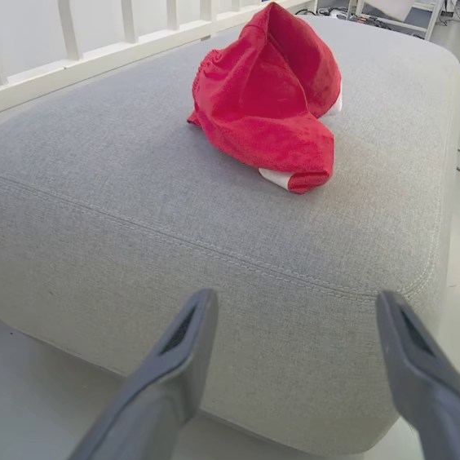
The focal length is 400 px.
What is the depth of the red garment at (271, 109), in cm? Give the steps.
Real size ≈ 13.7 cm
Edges: (242, 161), (315, 33)
Size in the image = √((315 - 242)² + (161 - 33)²) = 147 px
Distance = focal length × real size / size in the image = 400 × 13.7 / 147 = 37.3 cm
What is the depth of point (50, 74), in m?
0.754
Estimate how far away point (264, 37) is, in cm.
34.5
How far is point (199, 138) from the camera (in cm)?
41.8
